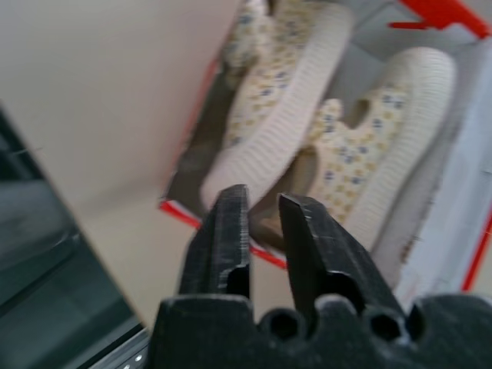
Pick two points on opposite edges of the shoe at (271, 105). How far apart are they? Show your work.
True size ≈ 4.5 cm
Opposite edges: (239, 90), (310, 123)
Size in pixels = √((310 − 239)² + (123 − 90)²) = 78 px
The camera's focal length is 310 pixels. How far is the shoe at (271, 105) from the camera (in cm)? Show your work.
Depth = focal length × true size / size in pixels = 310 × 4.5 / 78 = 17.9 cm
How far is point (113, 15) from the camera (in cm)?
19.8
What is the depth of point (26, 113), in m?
0.183
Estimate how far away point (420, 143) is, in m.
0.179
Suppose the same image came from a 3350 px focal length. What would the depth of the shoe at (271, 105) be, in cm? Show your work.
Depth = focal length × true size / size in pixels = 3350 × 4.5 / 78 = 193.3 cm
